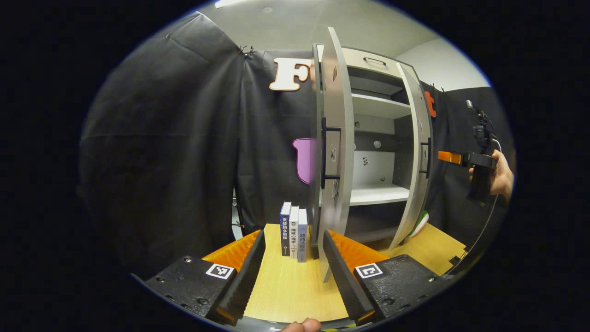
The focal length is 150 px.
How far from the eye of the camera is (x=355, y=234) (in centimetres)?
56.3

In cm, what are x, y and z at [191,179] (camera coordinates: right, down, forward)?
(-36.4, 4.7, 43.2)

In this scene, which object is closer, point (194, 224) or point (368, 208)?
point (194, 224)

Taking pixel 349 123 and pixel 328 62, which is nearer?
pixel 349 123

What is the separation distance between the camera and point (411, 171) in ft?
1.843

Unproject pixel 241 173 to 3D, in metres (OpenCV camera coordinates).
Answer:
(-0.288, 0.035, 0.775)

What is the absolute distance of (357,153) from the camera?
2.371ft

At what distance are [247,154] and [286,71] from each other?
0.606 metres

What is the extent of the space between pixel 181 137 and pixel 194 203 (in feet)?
0.896

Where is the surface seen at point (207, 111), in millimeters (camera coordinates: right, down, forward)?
(-348, -259, 480)

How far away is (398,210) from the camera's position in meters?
0.616

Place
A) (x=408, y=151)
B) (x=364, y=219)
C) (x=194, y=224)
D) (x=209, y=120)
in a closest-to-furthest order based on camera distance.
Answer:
(x=194, y=224) → (x=209, y=120) → (x=408, y=151) → (x=364, y=219)

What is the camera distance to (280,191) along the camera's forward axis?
855mm

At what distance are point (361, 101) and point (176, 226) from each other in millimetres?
889

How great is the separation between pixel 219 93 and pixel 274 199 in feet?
2.384

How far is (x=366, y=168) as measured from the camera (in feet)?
2.395

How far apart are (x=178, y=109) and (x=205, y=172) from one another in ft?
0.988

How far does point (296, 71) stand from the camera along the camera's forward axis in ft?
2.294

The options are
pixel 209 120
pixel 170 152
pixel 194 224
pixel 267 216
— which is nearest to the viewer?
pixel 170 152

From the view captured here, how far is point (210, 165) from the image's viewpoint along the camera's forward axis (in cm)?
53.9

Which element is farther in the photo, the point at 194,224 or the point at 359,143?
the point at 359,143

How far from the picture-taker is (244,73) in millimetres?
698

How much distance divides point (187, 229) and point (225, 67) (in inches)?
33.50
